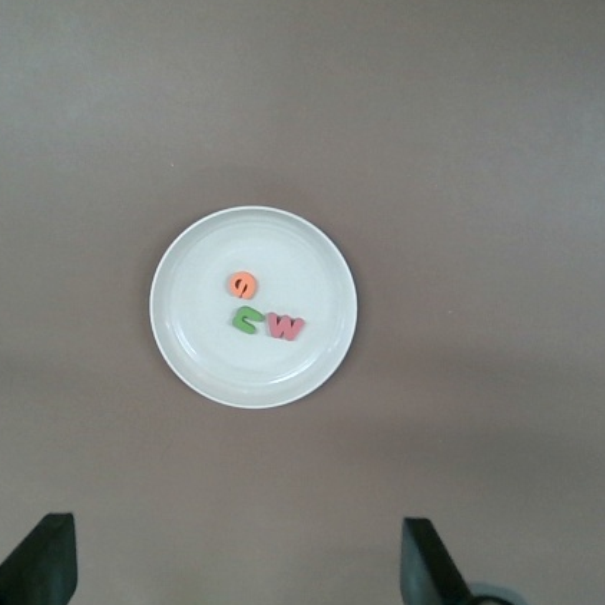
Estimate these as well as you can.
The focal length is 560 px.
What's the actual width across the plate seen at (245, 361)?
19.8 centimeters
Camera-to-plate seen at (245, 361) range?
56.7 centimeters
